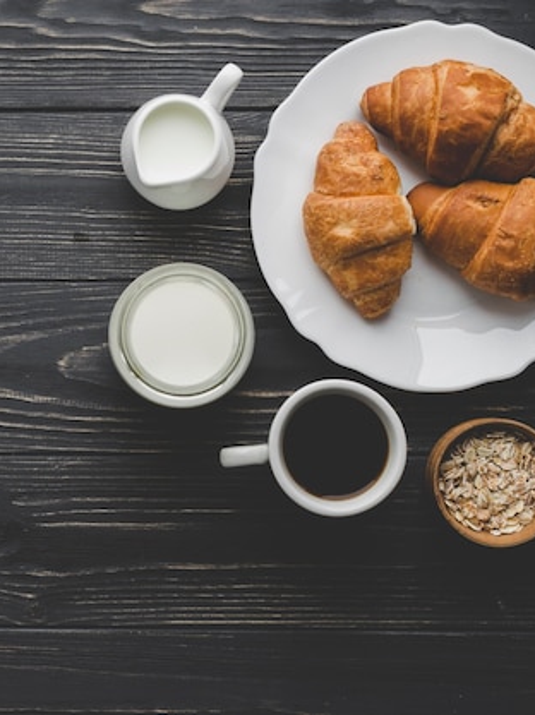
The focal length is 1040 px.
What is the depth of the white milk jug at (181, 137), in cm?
107.0
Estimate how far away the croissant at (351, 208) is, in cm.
105.5
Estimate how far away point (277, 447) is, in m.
1.05
